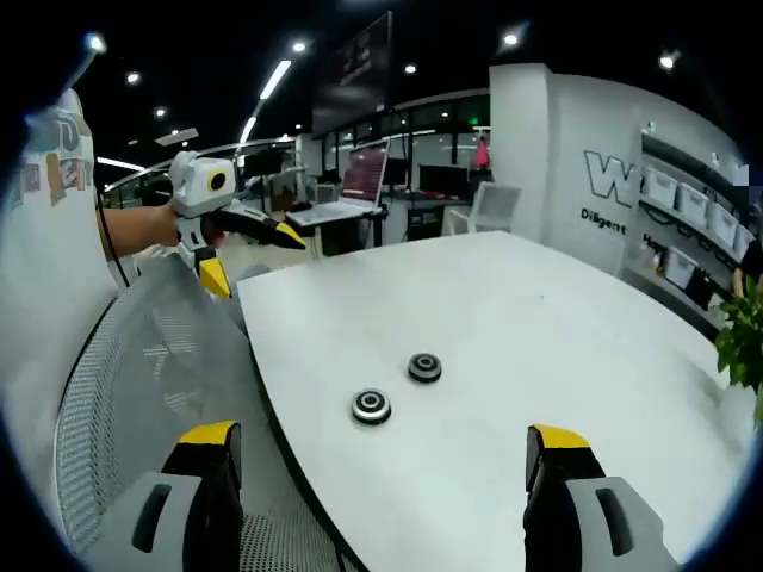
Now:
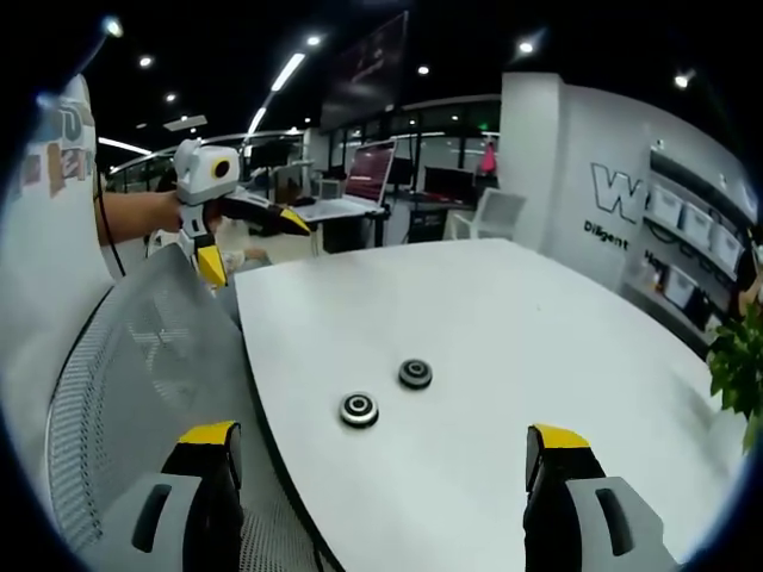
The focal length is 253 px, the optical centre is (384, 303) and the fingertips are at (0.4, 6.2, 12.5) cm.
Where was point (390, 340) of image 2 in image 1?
[396, 336]
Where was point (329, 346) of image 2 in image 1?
[336, 346]
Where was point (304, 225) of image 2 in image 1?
[300, 238]
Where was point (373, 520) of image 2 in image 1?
[392, 516]
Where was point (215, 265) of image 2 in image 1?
[217, 276]
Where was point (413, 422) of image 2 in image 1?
[424, 417]
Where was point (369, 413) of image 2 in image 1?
[381, 409]
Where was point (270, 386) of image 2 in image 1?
[279, 390]
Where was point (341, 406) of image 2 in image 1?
[353, 404]
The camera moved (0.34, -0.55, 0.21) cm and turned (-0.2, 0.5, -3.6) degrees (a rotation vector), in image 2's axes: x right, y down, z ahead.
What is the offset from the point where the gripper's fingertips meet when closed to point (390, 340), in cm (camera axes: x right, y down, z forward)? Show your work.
In image 1: (396, 336)
Lens distortion: small
With the camera's turn undone = (396, 336) rotated by (0.2, -0.5, 3.6) degrees = (392, 336)
Shift in y = 336 - 340 = -4 px, too small to triangulate
Depth ~ 39.0 cm
Right of the camera = (x - centre x) * depth / focal length = (390 - 384) * 39.0 / 253 = 0.9 cm
Down from the camera = (y - centre y) * depth / focal length = (340 - 303) * 39.0 / 253 = 5.7 cm
Offset = (right, down, depth) - fingertips = (0.9, 5.7, 39.0) - (0.4, 6.2, 12.5) = (0.5, -0.5, 26.5) cm
Between the fingers? no
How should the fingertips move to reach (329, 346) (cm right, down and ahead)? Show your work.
In image 1: (336, 346)
Lens distortion: small
With the camera's turn undone = (336, 346) rotated by (0.2, -0.5, 3.6) degrees = (331, 342)
Shift in y = 342 - 346 = -4 px, too small to triangulate
Depth ~ 36.4 cm
Right of the camera ~ -8.1 cm
Down from the camera ~ 6.4 cm
Offset = (right, down, depth) - fingertips = (-8.1, 6.4, 36.4) - (0.4, 6.2, 12.5) = (-8.5, 0.2, 23.9) cm
Between the fingers? no
